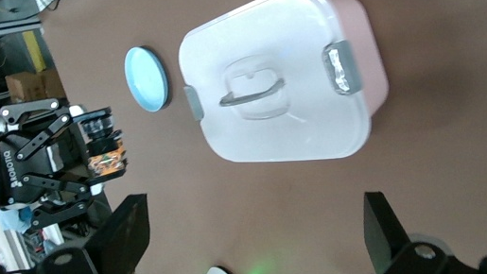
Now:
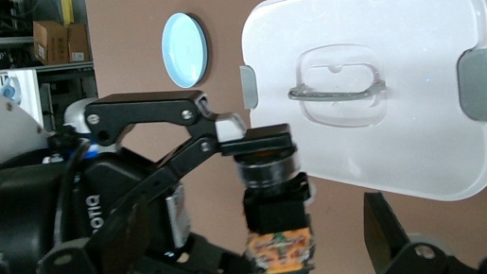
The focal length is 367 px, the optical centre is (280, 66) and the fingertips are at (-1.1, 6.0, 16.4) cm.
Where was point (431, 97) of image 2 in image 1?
[314, 84]
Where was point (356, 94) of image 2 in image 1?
[266, 92]
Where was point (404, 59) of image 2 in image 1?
[291, 60]
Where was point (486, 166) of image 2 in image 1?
[358, 126]
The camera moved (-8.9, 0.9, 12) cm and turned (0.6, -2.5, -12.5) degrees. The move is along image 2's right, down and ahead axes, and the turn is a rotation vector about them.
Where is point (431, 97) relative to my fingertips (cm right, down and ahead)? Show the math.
Same point in image 1: (314, 84)
Lens distortion: small
Corrected for the turn = (314, 84) rotated by (-0.6, 2.5, 12.5) degrees = (325, 97)
Disparity in x = 325 - 431 = -106 px
Pixels from centre = 325 - 280 = 45 px
Depth = (focal length × move right - pixels from centre × move ahead) / disparity = (367 × (-8.9) - 45 × 12) / (-106) = (-3266.3 - 540) / (-106) = -3806.3 / (-106) = 35.9 cm
Right of the camera = (x - centre x) × depth / focal length = (431 - 280) × 35.9 / 367 = 14.8 cm
Down from the camera = (y - centre y) × depth / focal length = (97 - 66) × 35.9 / 367 = 3.0 cm
Offset = (right, down, depth) - fingertips = (14.8, 3.0, 35.9) - (-1.1, 6.0, 16.4) = (15.9, -3.0, 19.5) cm
Between the fingers? no
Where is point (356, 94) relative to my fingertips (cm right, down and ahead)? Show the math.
Same point in image 1: (266, 92)
Lens distortion: small
Corrected for the turn = (266, 92) rotated by (-0.6, 2.5, 12.5) degrees = (276, 94)
Disparity in x = 276 - 356 = -80 px
Pixels from centre = 276 - 280 = -4 px
Depth = (focal length × move right - pixels from centre × move ahead) / disparity = (367 × (-8.9) - (-4) × 12) / (-80) = (-3266.3 - (-48)) / (-80) = -3218.3 / (-80) = 40.2 cm
Right of the camera = (x - centre x) × depth / focal length = (356 - 280) × 40.2 / 367 = 8.3 cm
Down from the camera = (y - centre y) × depth / focal length = (94 - 66) × 40.2 / 367 = 3.1 cm
Offset = (right, down, depth) - fingertips = (8.3, 3.1, 40.2) - (-1.1, 6.0, 16.4) = (9.4, -2.9, 23.8) cm
Between the fingers? no
